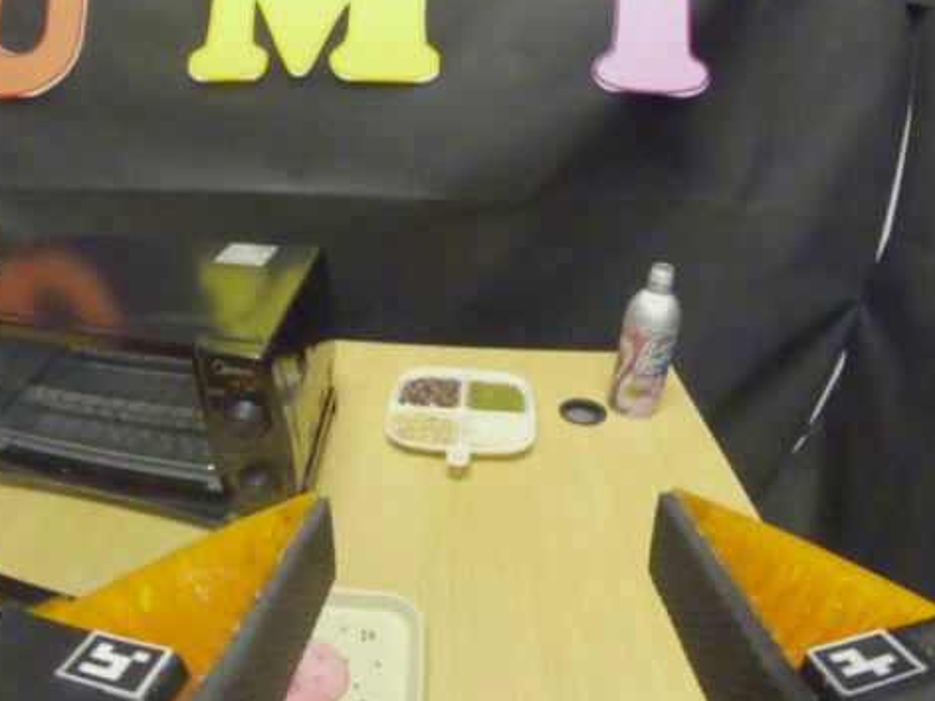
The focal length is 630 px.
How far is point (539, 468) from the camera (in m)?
0.579
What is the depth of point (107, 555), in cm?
39.8
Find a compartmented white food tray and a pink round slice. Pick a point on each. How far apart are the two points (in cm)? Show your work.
Compartmented white food tray: pixel (446, 428), depth ≈ 61.6 cm
Pink round slice: pixel (323, 676), depth ≈ 32.6 cm
Gap across the image ≈ 14.3 cm
Depth gap = 61.6 − 32.6 = 29.0 cm
Distance = √(gap across the image² + depth gap²) = √(14.3² + 29.0²) = 32.3 cm
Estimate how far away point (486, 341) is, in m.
0.861
